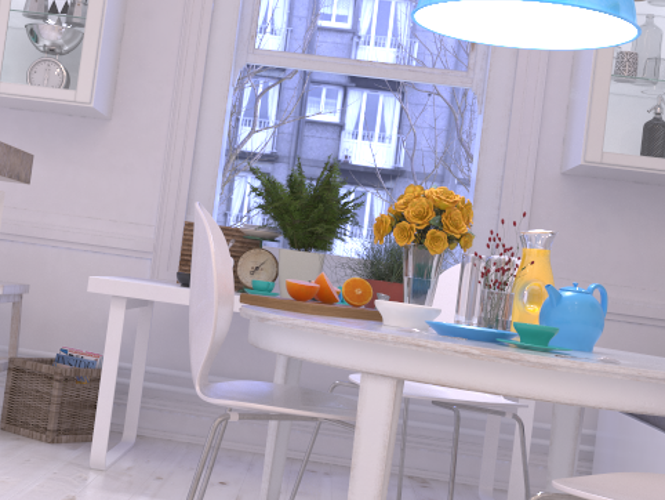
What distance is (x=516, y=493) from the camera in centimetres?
391

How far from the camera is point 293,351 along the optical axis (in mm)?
2438

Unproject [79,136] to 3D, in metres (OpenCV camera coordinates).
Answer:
(-1.03, -0.46, 4.91)

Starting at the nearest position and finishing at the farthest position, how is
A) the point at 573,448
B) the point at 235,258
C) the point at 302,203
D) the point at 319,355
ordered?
the point at 319,355
the point at 573,448
the point at 302,203
the point at 235,258

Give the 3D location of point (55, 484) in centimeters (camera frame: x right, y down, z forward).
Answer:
(-82, 70, 361)

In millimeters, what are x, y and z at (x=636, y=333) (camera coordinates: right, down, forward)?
(1159, 317, 4898)

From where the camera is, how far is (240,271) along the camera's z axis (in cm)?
443

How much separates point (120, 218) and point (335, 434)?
1209mm

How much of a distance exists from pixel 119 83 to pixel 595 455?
2322 mm

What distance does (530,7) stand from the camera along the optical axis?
11.2ft

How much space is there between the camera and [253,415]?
251cm

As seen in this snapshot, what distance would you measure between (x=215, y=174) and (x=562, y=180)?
1.36 metres

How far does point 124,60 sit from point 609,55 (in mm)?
1874

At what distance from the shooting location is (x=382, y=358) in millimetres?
2295

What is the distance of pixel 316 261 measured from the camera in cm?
431

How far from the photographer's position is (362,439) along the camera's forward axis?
2.31 metres

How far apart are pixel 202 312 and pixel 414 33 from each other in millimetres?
2812

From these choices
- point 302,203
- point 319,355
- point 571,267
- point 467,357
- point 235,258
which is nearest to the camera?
point 467,357

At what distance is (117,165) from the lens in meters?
4.90

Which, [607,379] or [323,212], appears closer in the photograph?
[607,379]

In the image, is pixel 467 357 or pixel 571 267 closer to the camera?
pixel 467 357

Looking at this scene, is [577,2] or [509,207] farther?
[509,207]

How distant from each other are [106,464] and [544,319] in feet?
5.89
